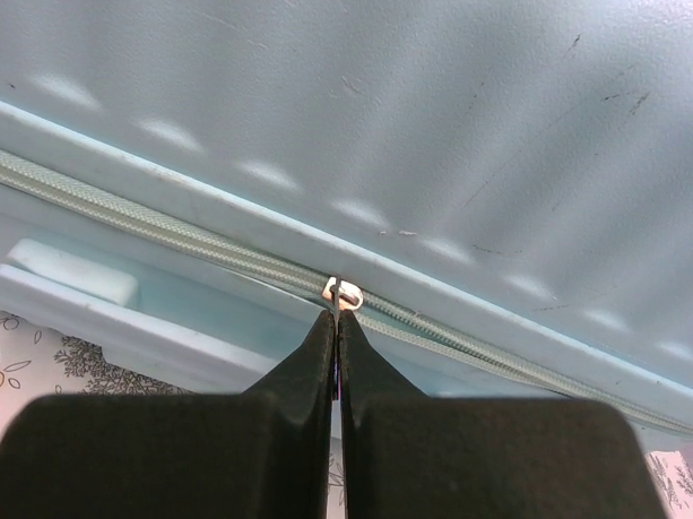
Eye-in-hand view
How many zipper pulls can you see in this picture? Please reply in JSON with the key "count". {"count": 1}
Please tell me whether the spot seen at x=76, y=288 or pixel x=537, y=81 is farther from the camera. spot seen at x=76, y=288
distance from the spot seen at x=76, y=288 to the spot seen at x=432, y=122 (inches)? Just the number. 5.4
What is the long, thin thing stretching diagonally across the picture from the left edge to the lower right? a zipper
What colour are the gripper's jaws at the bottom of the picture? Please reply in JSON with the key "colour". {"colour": "black"}
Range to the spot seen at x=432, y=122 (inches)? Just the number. 4.8
